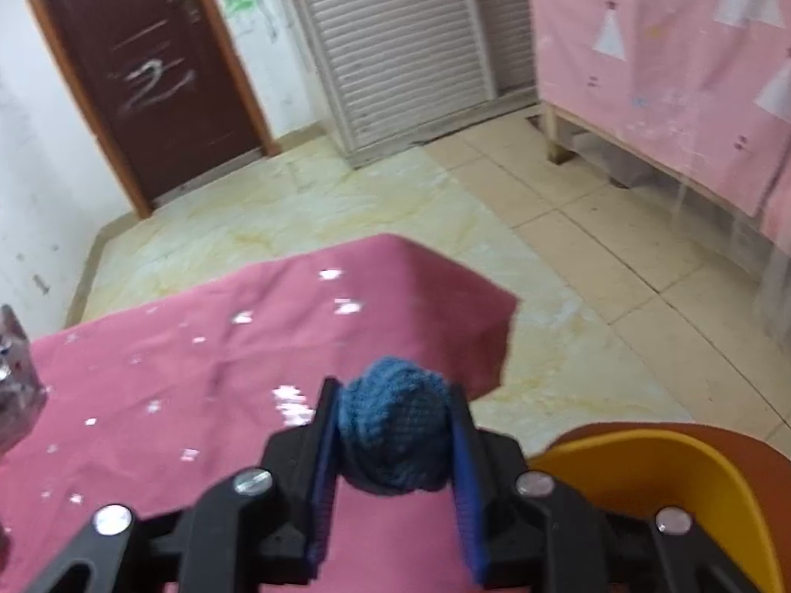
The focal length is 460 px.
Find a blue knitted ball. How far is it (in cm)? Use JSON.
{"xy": [393, 416], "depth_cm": 9.9}
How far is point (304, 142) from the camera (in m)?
2.49
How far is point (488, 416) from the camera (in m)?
1.02
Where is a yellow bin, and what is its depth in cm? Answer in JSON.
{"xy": [640, 470], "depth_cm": 28.0}
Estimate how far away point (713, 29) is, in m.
0.79
